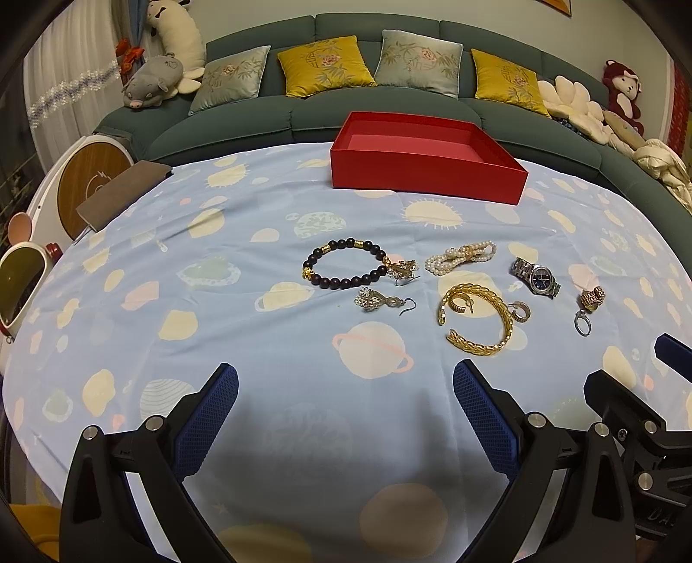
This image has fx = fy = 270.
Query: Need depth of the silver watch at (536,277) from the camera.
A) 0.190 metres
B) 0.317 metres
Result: A)
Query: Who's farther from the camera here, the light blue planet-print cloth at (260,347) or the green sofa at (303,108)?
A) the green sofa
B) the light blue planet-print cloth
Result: A)
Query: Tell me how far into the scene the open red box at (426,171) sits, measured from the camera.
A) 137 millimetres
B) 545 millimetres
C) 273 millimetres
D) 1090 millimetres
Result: C)
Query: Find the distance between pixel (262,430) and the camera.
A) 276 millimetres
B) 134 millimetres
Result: B)
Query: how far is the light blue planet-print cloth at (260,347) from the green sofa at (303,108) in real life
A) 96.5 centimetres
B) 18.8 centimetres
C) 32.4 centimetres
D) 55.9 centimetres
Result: A)
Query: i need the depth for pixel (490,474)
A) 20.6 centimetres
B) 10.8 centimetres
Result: B)
